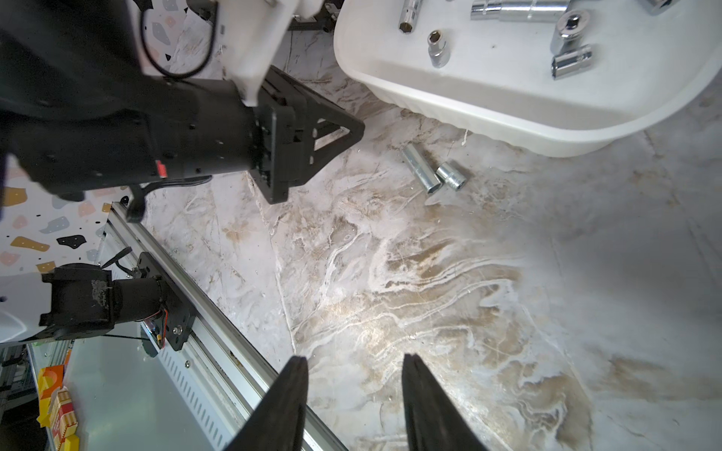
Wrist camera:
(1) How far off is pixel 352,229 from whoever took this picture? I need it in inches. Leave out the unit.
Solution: 11.0
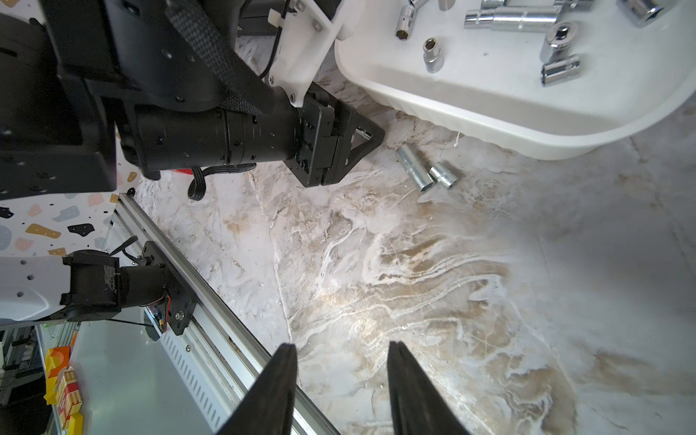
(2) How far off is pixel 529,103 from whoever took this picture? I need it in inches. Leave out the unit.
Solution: 8.2
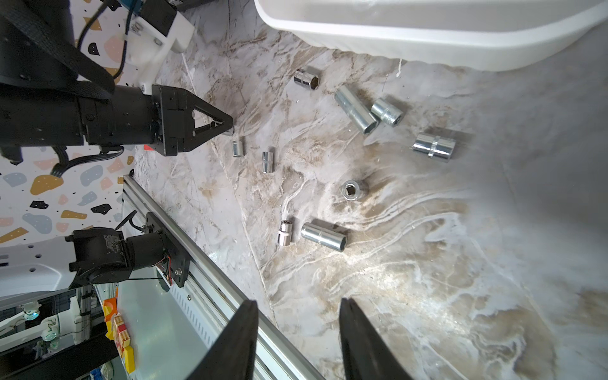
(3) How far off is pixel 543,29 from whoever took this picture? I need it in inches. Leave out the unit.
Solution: 3.5
